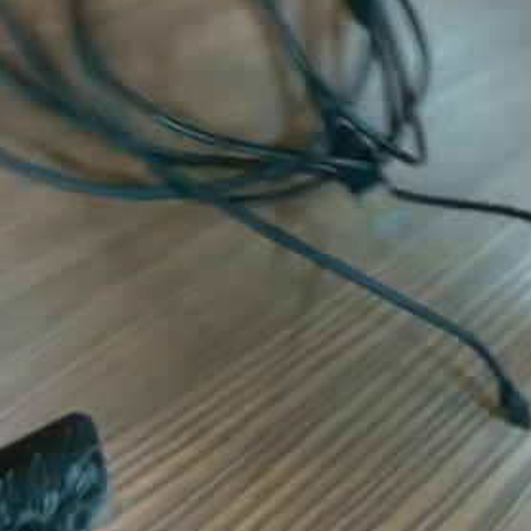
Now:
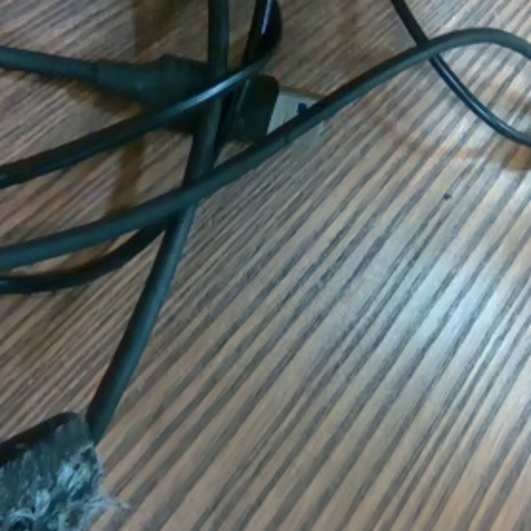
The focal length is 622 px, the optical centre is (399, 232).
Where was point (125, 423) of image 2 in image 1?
[383, 259]
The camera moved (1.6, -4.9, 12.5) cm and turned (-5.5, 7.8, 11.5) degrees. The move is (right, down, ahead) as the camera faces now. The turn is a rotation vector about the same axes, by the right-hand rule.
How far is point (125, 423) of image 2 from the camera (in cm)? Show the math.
In image 1: (383, 259)
Lens distortion: small
With the camera's turn undone = (383, 259) rotated by (5.5, -7.8, -11.5) degrees = (298, 211)
Shift in y = 211 - 423 = -212 px
Pixels from centre = 211 - 232 = -21 px
Depth = (focal length · move down - pixels from centre · move ahead) / shift = (622 · (-4.9) - (-21) · 12.5) / (-212) = (-3047.8 - (-262.5)) / (-212) = -2785.3 / (-212) = 13.1 cm
